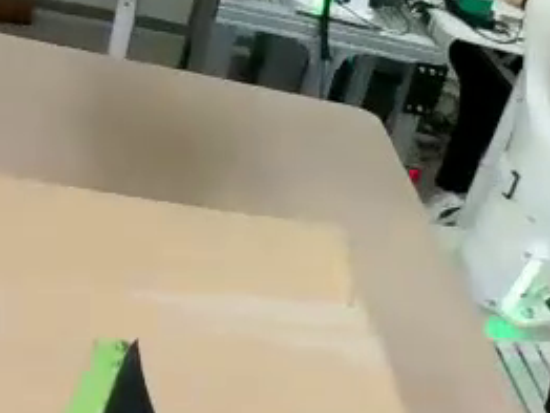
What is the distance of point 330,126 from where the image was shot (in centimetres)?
90.4

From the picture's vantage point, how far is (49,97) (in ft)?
2.54

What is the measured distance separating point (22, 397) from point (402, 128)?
1735 millimetres

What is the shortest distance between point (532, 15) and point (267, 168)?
0.36 metres

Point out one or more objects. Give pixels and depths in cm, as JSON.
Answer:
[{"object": "box", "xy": [43, 334], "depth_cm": 35.2}]

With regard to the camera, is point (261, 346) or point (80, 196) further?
point (80, 196)

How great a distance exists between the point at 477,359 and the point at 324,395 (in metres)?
0.26

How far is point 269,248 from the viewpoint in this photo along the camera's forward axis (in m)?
0.47

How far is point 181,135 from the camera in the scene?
2.566ft

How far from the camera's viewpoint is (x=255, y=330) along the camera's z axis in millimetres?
402

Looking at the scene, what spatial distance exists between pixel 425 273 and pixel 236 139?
0.26 meters

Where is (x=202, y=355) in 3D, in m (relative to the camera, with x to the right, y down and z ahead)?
(-0.036, 0.075, 0.374)

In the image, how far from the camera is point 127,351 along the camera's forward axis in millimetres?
129

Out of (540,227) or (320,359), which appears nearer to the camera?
(320,359)

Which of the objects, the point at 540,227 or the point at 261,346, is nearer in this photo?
the point at 261,346

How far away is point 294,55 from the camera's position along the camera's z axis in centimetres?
218.6

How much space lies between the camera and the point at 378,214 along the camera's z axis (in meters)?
0.75

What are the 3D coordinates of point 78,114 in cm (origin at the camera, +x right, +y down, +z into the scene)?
(-20.3, -9.2, 76.4)
